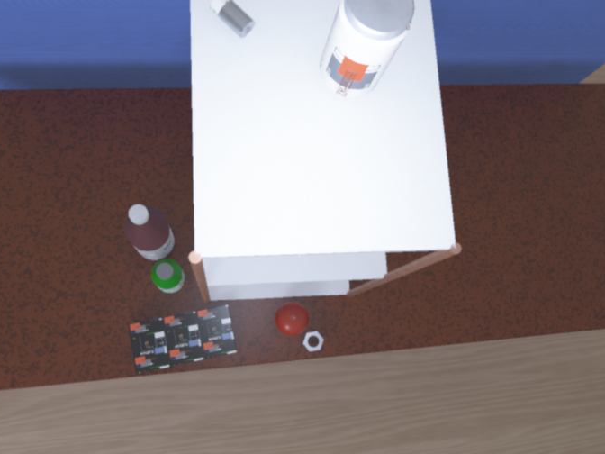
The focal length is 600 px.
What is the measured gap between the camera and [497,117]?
56.97 inches

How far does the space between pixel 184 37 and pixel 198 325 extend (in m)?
0.609

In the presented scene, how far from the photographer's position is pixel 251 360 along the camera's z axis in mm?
1255

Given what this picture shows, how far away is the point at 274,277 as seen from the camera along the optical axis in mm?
978

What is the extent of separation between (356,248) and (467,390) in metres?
1.420

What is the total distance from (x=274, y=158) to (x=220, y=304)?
636 mm

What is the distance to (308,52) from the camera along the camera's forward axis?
73.2 cm

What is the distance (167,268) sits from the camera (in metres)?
1.127

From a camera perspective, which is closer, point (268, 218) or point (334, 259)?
point (268, 218)

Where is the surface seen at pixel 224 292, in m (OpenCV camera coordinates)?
(-0.163, 0.137, 1.264)

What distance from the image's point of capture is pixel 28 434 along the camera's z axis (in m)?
1.736

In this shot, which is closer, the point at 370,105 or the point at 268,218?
the point at 268,218

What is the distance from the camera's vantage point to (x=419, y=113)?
0.736 metres

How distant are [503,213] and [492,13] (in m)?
0.451

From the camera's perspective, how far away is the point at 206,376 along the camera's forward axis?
1.830 metres

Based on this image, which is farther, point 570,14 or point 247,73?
point 570,14

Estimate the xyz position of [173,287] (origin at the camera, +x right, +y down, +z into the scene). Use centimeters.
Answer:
(-25.1, 11.8, 117.6)
